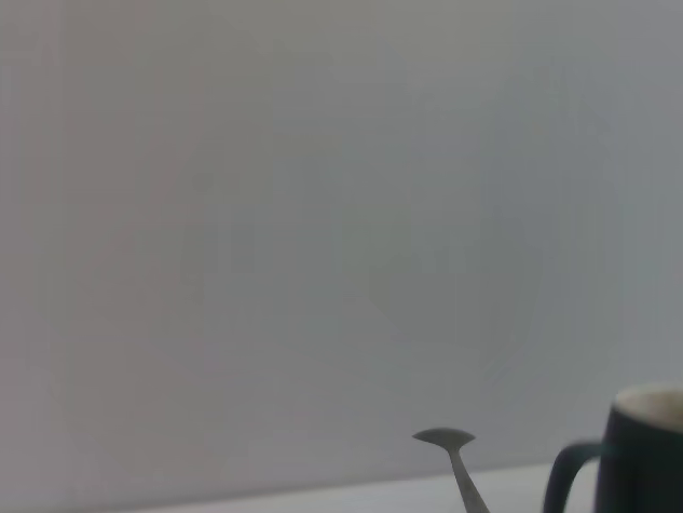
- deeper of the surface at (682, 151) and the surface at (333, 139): the surface at (682, 151)
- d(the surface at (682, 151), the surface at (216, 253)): 14.1 inches
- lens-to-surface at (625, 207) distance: 19.9 inches
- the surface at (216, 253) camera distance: 16.8 inches
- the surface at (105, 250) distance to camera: 16.1 inches
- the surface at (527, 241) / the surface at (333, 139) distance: 6.4 inches
